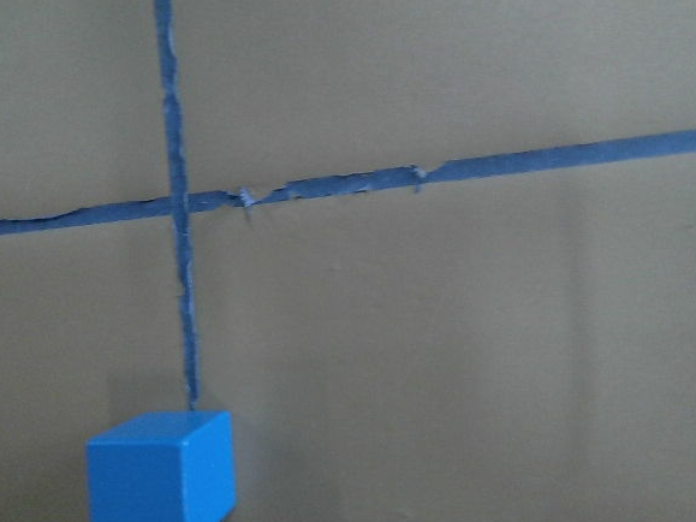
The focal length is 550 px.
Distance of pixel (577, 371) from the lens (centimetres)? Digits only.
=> 25.3
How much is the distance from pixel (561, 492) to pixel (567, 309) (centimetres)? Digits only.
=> 8.4
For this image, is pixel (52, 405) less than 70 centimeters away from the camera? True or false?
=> True.
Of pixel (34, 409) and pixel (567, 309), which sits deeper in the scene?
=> pixel (34, 409)
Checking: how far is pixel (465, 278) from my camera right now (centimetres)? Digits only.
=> 26.1
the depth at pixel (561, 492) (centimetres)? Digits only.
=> 25.4
